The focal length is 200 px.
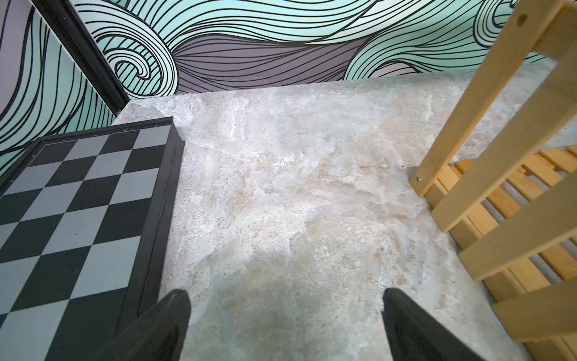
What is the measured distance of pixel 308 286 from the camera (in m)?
0.16

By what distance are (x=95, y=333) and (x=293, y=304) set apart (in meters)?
0.12

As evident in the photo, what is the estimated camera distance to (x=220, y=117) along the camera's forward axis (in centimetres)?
32.1

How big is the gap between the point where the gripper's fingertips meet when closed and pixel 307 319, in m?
0.07

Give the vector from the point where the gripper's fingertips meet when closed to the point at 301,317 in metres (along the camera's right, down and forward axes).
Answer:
(0.012, 0.043, 0.055)

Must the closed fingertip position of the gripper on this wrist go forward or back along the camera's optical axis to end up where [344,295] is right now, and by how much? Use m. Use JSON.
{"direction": "forward", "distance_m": 0.062}

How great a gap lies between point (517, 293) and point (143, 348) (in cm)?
21.6

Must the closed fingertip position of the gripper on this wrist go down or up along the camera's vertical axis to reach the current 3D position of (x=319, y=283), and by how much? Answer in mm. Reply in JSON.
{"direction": "down", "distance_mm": 25}

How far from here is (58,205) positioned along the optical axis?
0.18 meters

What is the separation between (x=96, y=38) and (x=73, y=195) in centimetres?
30.5

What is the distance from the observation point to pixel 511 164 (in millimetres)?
122

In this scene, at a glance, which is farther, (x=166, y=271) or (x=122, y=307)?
(x=166, y=271)

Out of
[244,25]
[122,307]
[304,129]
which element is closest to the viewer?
[122,307]

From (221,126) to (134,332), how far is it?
272mm

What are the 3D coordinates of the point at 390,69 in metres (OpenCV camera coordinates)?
(0.210, -0.213, 0.404)

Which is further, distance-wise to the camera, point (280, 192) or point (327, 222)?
point (280, 192)

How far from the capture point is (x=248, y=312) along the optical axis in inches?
6.06

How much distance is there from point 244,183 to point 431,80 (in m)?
0.38

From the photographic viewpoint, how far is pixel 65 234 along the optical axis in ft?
0.52

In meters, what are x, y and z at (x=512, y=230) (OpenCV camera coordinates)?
(0.147, 0.028, 0.130)

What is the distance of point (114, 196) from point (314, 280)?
189mm

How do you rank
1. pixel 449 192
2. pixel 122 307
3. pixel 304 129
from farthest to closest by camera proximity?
1. pixel 304 129
2. pixel 449 192
3. pixel 122 307

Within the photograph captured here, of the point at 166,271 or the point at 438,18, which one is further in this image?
the point at 438,18

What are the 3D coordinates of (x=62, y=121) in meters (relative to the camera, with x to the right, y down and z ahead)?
(-0.338, -0.089, 0.307)

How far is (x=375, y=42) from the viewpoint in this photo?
0.37 metres

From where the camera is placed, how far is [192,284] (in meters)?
0.17

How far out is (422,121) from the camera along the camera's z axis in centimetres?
29.0
